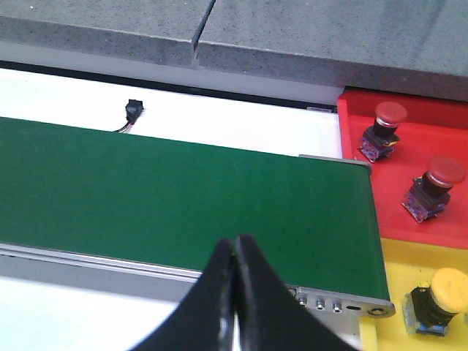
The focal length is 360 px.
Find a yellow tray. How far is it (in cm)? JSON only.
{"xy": [412, 262], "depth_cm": 38.8}
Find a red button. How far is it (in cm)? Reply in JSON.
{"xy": [446, 170], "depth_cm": 38.0}
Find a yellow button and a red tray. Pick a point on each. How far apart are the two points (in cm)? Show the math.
Yellow button: at (449, 283), depth ≈ 29.7 cm
Red tray: at (434, 131), depth ≈ 53.7 cm
Offset in the image plane ≈ 19.2 cm
Depth offset = 53.7 - 29.7 = 24.0 cm
Straight-line distance = √(offset in the image plane² + depth offset²) = √(19.2² + 24.0²) = 30.7 cm
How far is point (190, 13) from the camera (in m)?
0.547
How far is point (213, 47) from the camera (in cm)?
49.8
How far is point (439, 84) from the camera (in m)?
0.488
